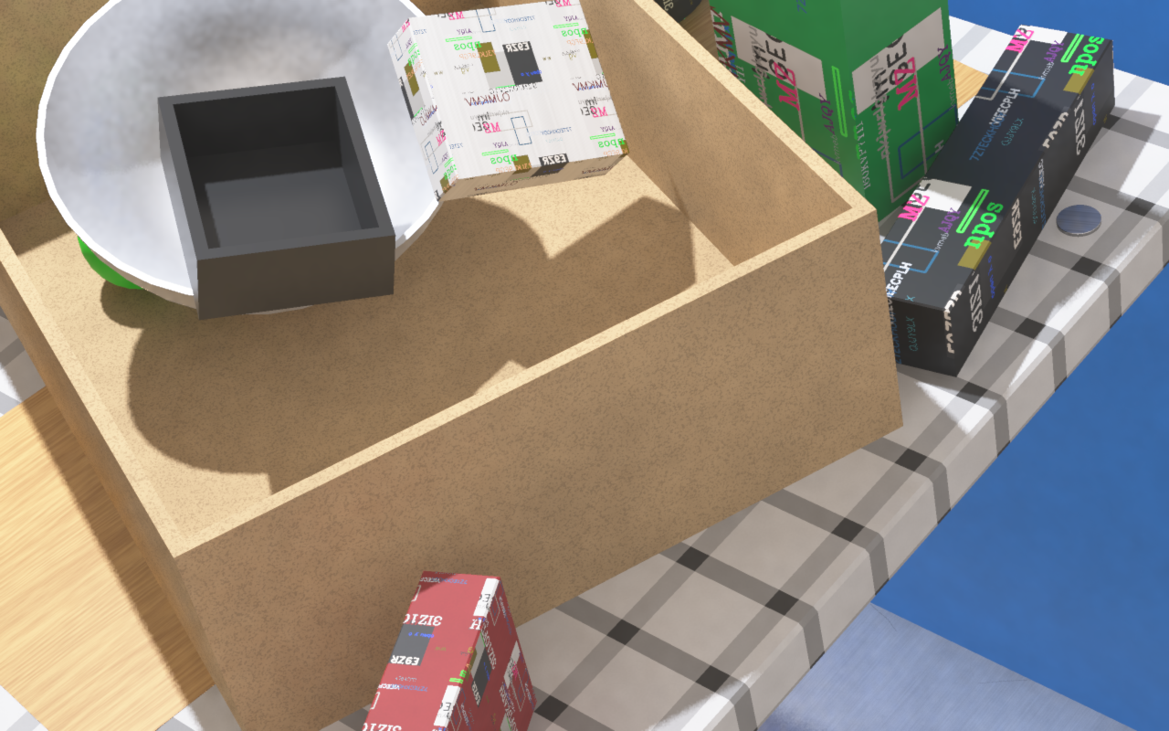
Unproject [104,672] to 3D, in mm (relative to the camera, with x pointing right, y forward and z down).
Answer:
(-197, 1052, 126)

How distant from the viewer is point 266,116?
112.7cm

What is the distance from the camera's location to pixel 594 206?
3.965ft

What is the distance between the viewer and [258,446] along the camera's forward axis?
1130 mm

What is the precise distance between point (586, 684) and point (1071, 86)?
0.36 m

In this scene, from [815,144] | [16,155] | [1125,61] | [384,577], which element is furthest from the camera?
[1125,61]

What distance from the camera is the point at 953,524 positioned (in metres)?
2.01

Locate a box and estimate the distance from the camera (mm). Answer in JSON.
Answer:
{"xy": [507, 98], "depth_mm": 1117}

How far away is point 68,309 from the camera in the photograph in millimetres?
1221

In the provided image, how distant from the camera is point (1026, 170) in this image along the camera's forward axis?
1118mm

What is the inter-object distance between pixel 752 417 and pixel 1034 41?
270mm

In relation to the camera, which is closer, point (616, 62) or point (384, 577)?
point (384, 577)

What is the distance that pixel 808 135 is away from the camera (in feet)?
3.80

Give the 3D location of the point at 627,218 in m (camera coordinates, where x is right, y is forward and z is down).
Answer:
(0.020, 1.198, -0.069)

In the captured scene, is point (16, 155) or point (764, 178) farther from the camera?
point (16, 155)

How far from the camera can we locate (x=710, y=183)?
113.9 cm

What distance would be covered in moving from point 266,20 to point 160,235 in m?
0.12

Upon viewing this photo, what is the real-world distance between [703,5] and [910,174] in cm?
19.6
